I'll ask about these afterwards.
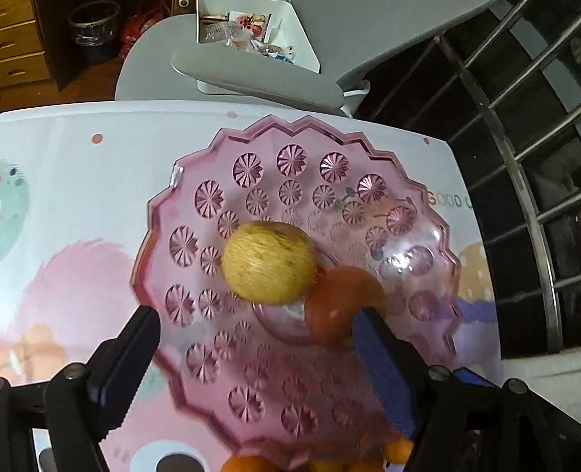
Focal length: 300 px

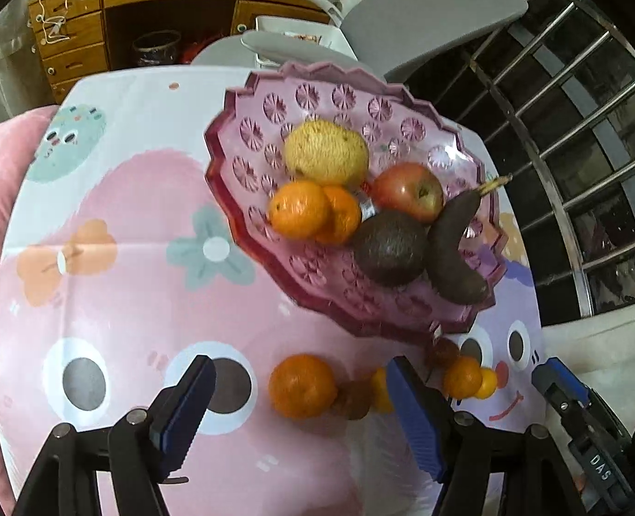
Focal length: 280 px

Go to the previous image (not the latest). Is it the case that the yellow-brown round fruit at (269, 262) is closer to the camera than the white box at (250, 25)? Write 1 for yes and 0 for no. 1
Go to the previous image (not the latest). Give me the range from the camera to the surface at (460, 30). 48.0 cm
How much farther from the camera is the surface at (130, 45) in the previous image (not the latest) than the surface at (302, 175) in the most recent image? 75.9 cm
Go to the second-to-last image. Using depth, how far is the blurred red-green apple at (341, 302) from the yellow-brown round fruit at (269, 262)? 6.6 cm
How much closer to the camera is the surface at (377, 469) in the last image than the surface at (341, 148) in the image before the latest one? 8.3 cm
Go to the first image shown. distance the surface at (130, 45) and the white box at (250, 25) 74.7 cm
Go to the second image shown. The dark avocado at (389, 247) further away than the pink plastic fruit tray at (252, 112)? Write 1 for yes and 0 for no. 0
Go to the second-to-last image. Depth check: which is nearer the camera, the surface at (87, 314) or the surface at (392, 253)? the surface at (87, 314)
